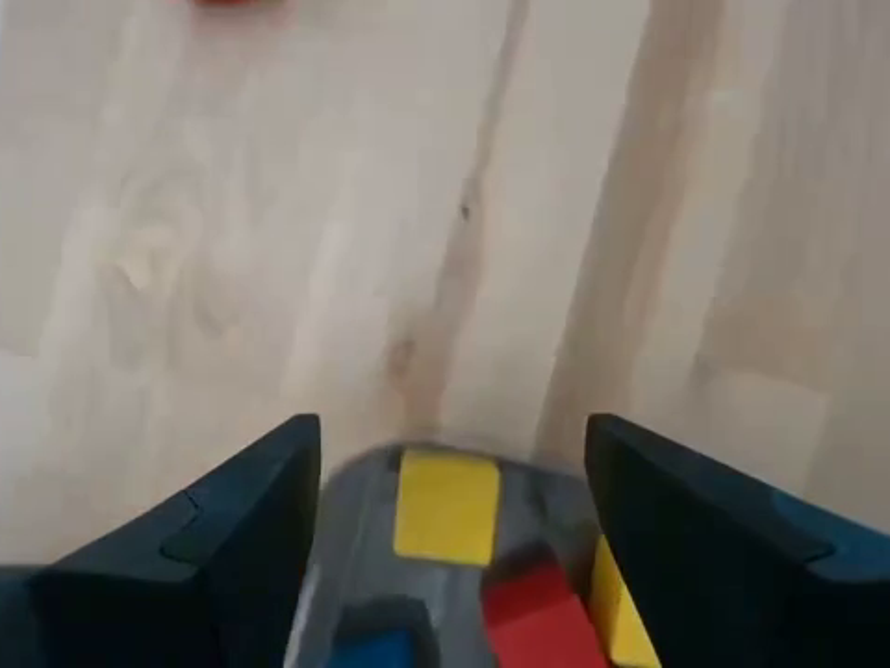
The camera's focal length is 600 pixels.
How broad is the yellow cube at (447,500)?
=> 3.0cm
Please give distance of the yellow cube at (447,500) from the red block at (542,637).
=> 5.0cm
